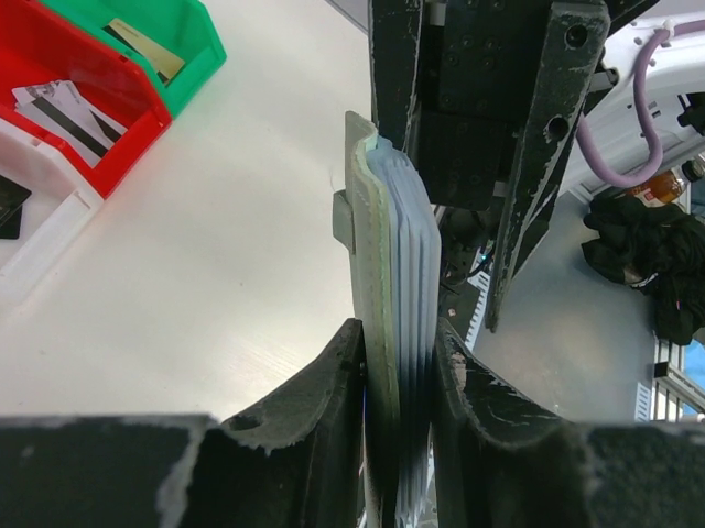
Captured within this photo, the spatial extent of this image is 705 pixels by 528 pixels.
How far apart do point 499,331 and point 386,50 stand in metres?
0.563

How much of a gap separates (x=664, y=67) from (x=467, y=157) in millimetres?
224

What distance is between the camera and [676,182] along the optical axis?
823 millimetres

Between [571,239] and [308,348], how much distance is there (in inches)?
21.29

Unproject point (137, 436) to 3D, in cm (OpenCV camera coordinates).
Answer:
(-1.5, 1.2, 3.5)

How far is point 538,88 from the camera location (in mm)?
169

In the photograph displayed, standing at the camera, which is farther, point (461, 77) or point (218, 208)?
point (218, 208)

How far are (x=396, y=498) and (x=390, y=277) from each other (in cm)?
5.3

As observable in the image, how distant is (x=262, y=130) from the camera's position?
619 mm

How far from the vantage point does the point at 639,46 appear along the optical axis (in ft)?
1.047

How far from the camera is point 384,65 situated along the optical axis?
18.3cm

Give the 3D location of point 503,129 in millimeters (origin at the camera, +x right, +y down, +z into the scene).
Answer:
(66, -59, 201)

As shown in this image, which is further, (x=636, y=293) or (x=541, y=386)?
(x=636, y=293)

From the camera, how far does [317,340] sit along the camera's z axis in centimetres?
55.4

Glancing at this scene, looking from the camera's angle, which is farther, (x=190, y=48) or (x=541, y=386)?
(x=541, y=386)

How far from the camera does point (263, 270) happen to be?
0.555 meters

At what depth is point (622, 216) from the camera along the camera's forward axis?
2.667 feet

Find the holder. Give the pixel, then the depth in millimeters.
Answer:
[397,242], 102 millimeters
